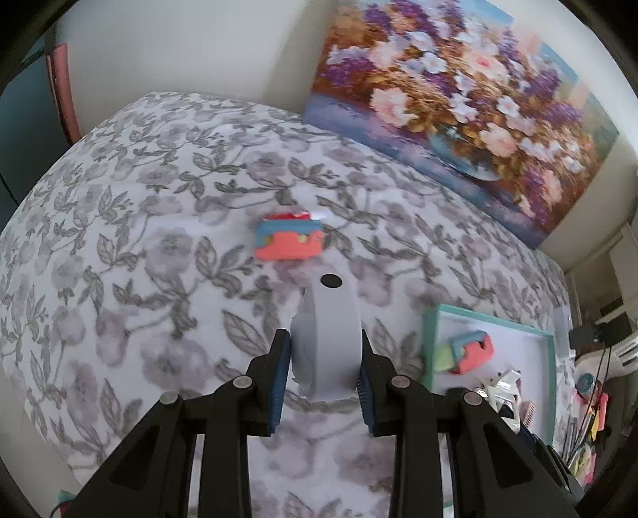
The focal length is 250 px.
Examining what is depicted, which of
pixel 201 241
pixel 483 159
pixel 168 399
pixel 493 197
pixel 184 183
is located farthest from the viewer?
pixel 493 197

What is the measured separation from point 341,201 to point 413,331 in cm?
19.1

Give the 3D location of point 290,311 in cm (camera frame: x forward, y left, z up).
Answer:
(23.7, 2.6, -3.7)

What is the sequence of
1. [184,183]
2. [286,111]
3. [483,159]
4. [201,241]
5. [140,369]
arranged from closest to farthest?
1. [140,369]
2. [201,241]
3. [184,183]
4. [483,159]
5. [286,111]

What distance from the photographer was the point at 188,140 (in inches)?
13.05

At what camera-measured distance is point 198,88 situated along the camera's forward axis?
1.438ft

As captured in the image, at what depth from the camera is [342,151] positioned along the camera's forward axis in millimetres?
382

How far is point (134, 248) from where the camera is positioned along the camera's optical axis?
22.7 cm

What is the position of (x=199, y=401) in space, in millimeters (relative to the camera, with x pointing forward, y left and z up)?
(69, 41, -44)

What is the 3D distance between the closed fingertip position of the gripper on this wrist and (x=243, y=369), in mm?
110

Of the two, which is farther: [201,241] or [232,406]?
[201,241]

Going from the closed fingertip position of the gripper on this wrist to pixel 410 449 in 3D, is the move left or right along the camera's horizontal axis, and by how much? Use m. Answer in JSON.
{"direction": "right", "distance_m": 0.024}

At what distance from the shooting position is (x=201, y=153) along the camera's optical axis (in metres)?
0.320

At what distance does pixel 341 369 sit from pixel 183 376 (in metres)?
0.171

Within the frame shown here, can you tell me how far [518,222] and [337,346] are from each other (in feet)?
1.724

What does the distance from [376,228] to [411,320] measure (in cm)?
12.7

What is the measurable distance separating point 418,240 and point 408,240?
1.8 centimetres

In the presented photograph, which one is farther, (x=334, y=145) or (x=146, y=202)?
(x=334, y=145)

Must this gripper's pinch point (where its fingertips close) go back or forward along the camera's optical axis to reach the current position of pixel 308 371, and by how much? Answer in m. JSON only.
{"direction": "back", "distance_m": 0.035}

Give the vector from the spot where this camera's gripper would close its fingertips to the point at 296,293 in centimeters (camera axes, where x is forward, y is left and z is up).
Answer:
(11.7, 2.2, 1.5)

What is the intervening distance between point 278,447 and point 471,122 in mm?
525

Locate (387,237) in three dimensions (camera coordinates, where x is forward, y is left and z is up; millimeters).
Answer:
(306, -91, 47)

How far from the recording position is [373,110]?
0.355 metres

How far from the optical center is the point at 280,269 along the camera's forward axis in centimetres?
25.6

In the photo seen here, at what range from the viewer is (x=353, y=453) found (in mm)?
182

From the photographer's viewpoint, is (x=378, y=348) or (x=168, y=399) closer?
(x=168, y=399)

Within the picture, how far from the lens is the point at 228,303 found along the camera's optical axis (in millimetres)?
227
